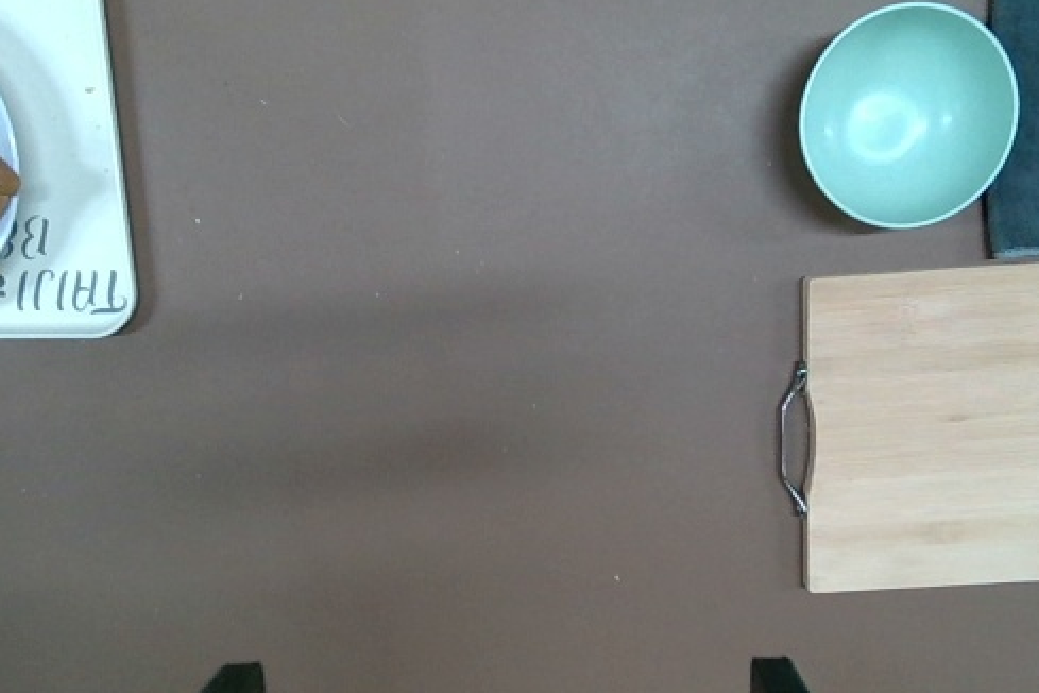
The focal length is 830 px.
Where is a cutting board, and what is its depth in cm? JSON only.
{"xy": [978, 438], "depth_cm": 58.2}
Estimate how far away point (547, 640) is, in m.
0.636
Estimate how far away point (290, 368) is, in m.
0.593
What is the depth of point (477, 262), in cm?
57.4
